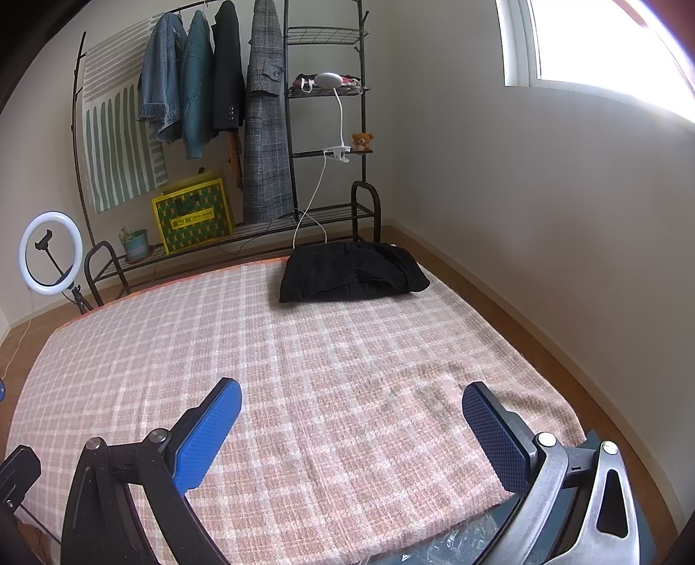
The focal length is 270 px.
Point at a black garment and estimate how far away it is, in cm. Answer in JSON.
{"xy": [339, 269], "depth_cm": 56.0}
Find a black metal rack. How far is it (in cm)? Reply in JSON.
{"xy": [322, 212], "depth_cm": 134.5}
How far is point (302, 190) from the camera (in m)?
1.48
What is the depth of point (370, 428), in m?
0.30
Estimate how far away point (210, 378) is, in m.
0.37
